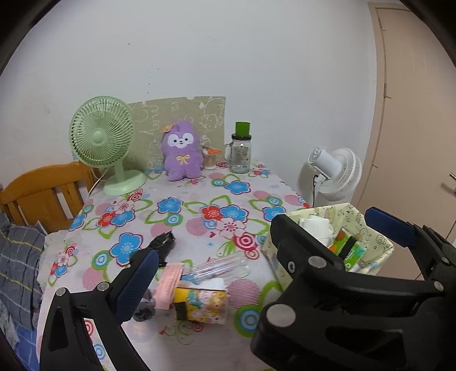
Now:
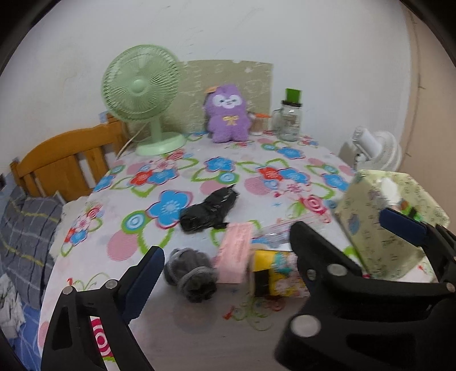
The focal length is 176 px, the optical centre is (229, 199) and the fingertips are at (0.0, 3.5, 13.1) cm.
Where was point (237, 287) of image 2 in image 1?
[168, 312]
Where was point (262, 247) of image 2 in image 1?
[187, 283]
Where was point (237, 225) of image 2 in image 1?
[172, 265]
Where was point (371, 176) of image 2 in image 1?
[294, 217]
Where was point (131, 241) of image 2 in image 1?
[99, 275]
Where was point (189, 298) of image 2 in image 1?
[134, 318]
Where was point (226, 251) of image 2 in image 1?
[161, 285]
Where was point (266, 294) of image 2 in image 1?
[186, 319]
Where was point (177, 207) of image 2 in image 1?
[131, 248]
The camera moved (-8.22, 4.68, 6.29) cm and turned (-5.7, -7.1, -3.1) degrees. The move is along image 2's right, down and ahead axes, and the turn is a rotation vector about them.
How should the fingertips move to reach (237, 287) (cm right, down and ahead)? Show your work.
Match in image 1: (168, 312)
Lens distortion: too large to triangulate
Depth by eye ≈ 18.5 cm
Right of the camera ≈ 0.9 cm
Down from the camera ≈ 10.1 cm
Offset = (right, down, depth) - fingertips = (0.9, 10.1, 18.5) - (0.0, 3.5, 13.1) = (0.9, 6.6, 5.4) cm
Between the fingers? no
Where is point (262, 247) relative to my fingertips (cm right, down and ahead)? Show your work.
Match in image 1: (187, 283)
Lens distortion: too large to triangulate
Depth by eye ≈ 20.8 cm
Right of the camera ≈ 4.1 cm
Down from the camera ≈ 5.9 cm
Offset = (right, down, depth) - fingertips = (4.1, 5.9, 20.8) - (0.0, 3.5, 13.1) = (4.1, 2.4, 7.7) cm
Between the fingers? no
